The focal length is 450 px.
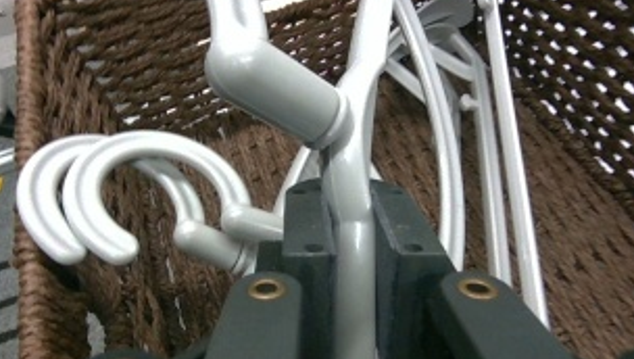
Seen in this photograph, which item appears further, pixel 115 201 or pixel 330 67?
pixel 330 67

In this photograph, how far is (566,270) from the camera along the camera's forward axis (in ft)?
0.752

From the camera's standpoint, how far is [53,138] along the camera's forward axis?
178mm

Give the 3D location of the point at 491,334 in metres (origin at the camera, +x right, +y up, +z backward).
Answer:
(0.023, -0.021, -0.060)

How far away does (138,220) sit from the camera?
24.4cm

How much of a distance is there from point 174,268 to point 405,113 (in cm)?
17.3

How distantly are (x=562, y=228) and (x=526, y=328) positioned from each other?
0.209 meters

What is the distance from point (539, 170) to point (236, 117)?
0.625ft

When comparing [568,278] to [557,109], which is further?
[557,109]

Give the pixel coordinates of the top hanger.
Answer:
(349,195)

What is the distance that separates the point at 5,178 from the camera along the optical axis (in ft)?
4.016

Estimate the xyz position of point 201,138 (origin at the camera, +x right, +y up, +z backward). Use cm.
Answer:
(-7.7, 2.7, -29.9)

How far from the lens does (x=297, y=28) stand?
27.9 centimetres

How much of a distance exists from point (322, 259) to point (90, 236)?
0.095 meters

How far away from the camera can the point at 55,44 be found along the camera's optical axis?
0.217m

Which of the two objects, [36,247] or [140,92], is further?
[140,92]

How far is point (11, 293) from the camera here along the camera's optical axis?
3.324 feet

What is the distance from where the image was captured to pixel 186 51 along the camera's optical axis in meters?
0.260
